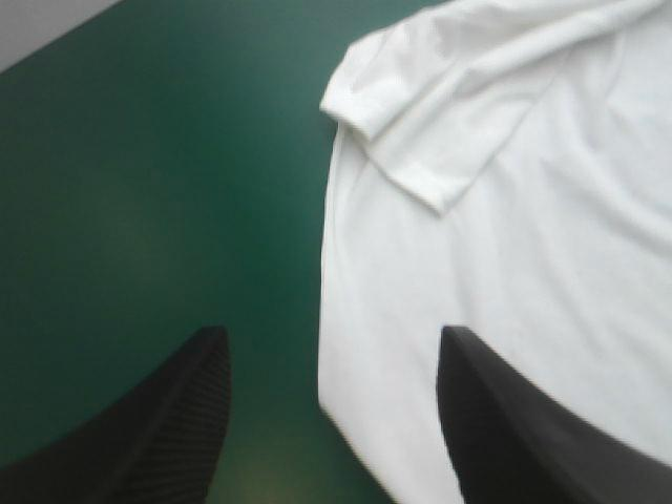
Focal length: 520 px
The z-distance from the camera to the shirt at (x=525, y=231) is 34.2 cm.
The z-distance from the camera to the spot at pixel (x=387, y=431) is 32.7 cm.
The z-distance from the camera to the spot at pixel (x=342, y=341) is 34.4 cm.
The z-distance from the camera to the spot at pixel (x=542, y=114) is 36.0 cm.
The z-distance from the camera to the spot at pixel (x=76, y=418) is 37.1 cm.
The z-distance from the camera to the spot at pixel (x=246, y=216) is 38.3 cm.
